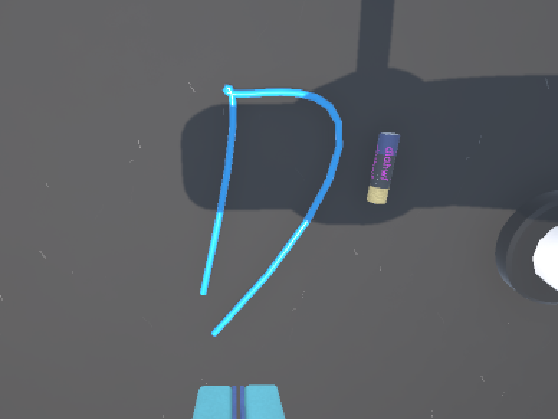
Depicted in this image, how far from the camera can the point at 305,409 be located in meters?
0.43

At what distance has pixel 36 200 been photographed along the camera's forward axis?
0.36 meters

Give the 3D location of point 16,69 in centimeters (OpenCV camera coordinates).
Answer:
(-18.1, -9.6, 33.2)

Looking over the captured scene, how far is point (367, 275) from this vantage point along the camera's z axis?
399mm

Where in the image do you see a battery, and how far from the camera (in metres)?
(383, 167), 0.360 metres

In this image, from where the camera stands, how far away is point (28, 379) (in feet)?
1.32

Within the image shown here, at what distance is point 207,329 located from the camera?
40.2cm

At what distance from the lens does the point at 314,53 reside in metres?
0.35

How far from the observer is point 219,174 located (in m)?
0.36

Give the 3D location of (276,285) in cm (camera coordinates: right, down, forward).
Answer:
(-0.2, 6.3, 39.5)

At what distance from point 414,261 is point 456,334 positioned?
3.25 inches

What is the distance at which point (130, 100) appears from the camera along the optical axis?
1.131 feet
